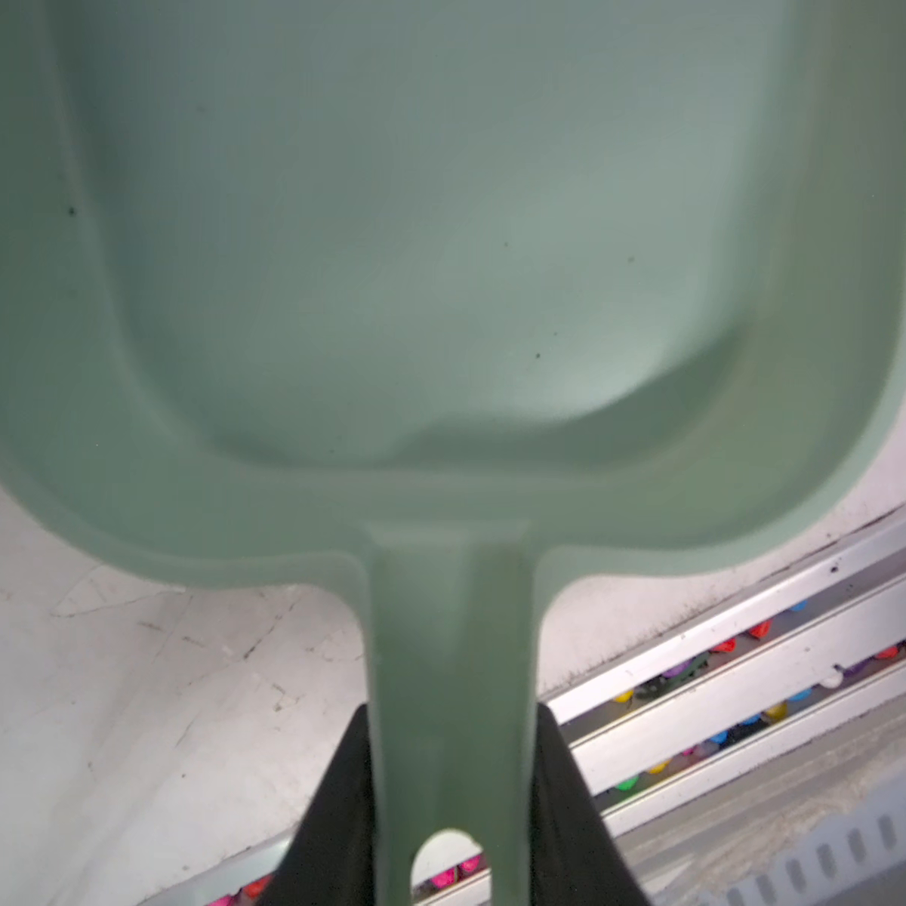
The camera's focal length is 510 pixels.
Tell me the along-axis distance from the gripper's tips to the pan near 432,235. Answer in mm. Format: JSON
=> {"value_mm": 41}
